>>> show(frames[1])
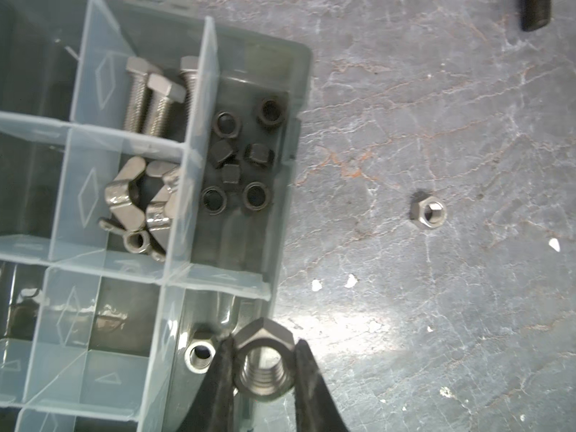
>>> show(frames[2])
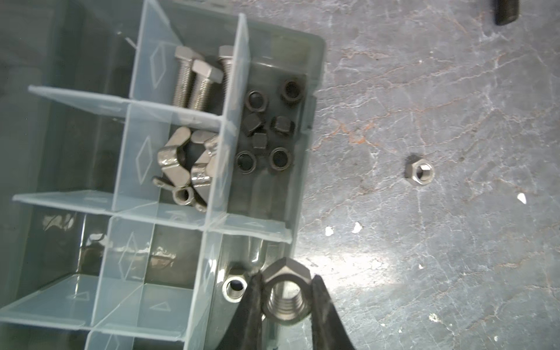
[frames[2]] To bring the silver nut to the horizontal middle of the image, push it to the left.
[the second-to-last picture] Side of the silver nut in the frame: right.
